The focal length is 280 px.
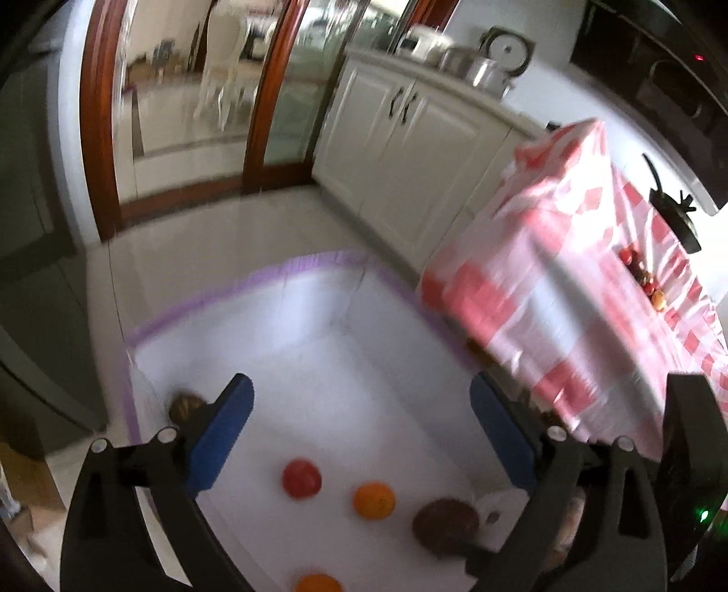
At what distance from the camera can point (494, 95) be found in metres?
0.87

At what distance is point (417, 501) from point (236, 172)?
1.63 m

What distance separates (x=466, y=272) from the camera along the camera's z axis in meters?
0.20

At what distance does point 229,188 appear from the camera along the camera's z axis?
122.5 centimetres

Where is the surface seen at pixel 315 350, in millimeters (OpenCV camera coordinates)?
(-56, 59, 324)

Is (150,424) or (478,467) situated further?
(478,467)

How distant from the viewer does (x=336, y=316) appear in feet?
1.09

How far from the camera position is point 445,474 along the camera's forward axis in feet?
0.88

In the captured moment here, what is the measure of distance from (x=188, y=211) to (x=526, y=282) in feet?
4.28

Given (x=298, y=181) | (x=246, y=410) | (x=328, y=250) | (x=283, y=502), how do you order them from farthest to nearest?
(x=298, y=181)
(x=328, y=250)
(x=283, y=502)
(x=246, y=410)

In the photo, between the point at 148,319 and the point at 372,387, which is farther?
the point at 148,319

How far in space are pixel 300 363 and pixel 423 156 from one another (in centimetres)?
85.0

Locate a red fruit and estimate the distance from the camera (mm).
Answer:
[300,479], 202 mm

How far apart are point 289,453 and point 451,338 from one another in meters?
0.19

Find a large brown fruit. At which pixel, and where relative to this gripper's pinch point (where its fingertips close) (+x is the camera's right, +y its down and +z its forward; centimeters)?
(446, 519), offset (7.7, 16.7, 6.1)

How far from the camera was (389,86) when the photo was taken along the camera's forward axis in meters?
0.82

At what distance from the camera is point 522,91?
87.3 cm

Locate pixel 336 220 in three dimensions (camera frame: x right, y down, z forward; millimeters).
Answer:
(-131, -385, 1325)

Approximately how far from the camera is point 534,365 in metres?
0.18
